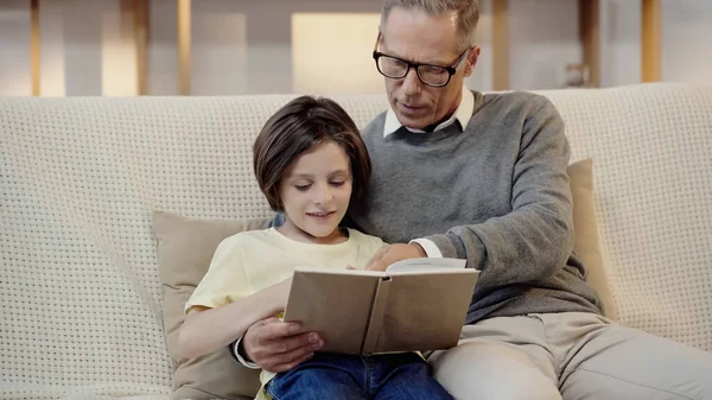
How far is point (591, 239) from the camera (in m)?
2.167
